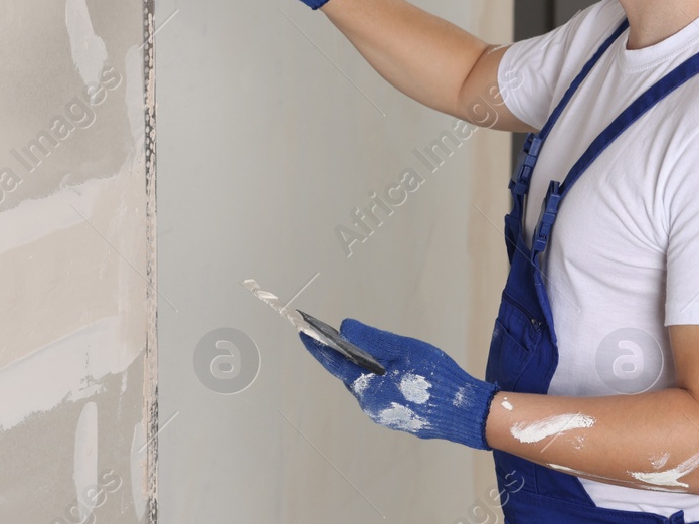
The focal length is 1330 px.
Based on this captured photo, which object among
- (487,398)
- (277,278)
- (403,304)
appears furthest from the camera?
(403,304)

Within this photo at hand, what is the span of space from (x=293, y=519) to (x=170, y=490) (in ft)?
1.37

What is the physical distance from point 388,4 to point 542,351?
21.6 inches

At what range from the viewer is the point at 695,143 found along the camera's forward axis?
49.7 inches

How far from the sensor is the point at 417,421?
4.38 feet

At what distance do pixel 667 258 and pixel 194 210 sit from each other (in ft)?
2.12

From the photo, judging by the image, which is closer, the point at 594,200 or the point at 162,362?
the point at 594,200

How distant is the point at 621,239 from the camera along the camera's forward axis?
135 cm

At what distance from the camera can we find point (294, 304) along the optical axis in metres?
2.02

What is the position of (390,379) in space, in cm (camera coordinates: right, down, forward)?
(4, 12, 134)

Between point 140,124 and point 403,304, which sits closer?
point 140,124

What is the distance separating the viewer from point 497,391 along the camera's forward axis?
134 centimetres

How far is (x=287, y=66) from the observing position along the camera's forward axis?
1.90 meters

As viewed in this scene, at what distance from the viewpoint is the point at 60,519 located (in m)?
1.35

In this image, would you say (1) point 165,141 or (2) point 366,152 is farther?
(2) point 366,152

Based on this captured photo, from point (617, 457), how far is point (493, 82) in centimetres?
64

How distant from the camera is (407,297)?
8.13 ft

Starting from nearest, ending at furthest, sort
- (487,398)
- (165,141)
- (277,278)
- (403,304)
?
(487,398) → (165,141) → (277,278) → (403,304)

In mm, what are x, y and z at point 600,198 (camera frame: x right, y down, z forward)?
(259, -65, 1356)

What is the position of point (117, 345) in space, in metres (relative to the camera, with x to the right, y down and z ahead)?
(-0.24, 0.08, 1.40)

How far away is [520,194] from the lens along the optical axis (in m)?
1.57

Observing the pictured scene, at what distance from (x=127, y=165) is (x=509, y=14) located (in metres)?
1.56

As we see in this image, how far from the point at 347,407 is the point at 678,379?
103 cm
